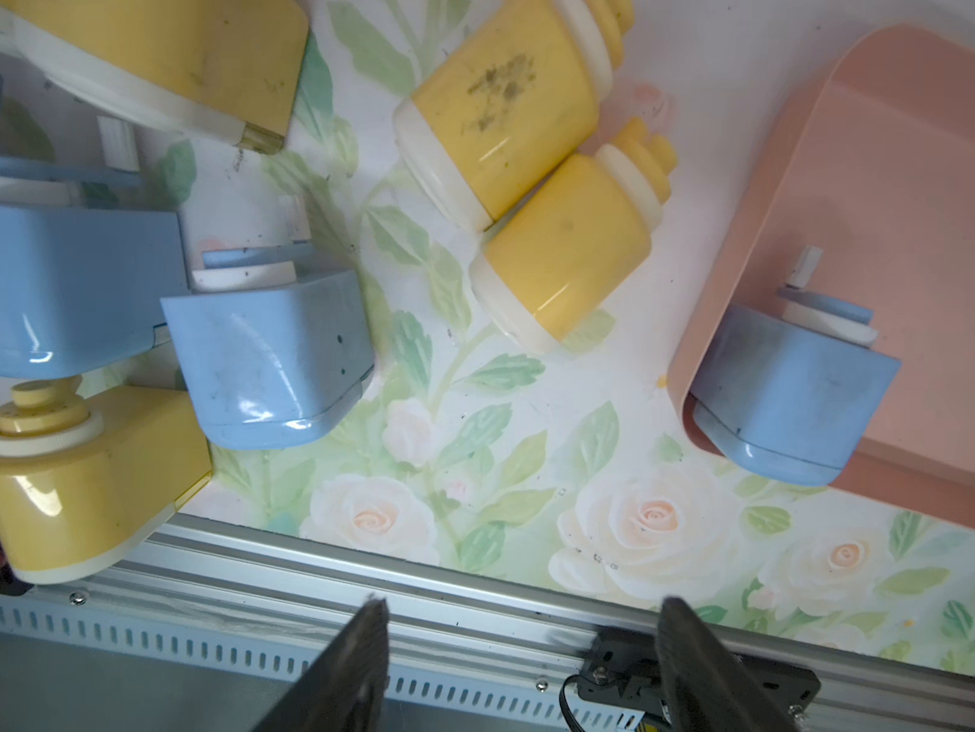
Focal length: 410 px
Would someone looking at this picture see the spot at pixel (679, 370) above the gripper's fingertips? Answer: Yes.
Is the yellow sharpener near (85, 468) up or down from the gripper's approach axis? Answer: The gripper should go down.
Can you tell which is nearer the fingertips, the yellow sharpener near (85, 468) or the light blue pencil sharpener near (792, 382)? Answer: The light blue pencil sharpener is the closer one.
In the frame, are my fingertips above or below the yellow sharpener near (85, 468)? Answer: The fingertips appear below the yellow sharpener near (85, 468) in the frame.
